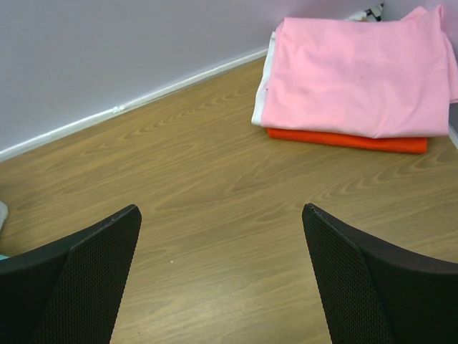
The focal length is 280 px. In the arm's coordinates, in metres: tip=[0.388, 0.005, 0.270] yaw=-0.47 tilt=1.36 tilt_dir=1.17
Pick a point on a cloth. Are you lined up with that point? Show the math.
Cloth: pixel (334, 82)
Where the gripper would land if lowered straight down: (284, 273)
Offset right in the picture ≈ 0.104 m
Offset up in the picture ≈ 0.252 m
Picture right, in the arm's axes = (cos(yaw), sin(yaw)) = (cos(-0.47), sin(-0.47)) = (0.892, -0.453)
Picture up, in the arm's axes = (-sin(yaw), cos(yaw)) = (0.453, 0.892)
Move = offset right · picture right + offset up · picture up = 0.104 · (0.892, -0.453) + 0.252 · (0.453, 0.892) = (0.207, 0.178) m
Goal = tip + move = (0.388, 0.005) + (0.207, 0.178) = (0.595, 0.183) m
Length of the move = √(0.207² + 0.178²) = 0.273 m
Lined up (within 0.02 m)? 0.273 ≥ 0.02, so no
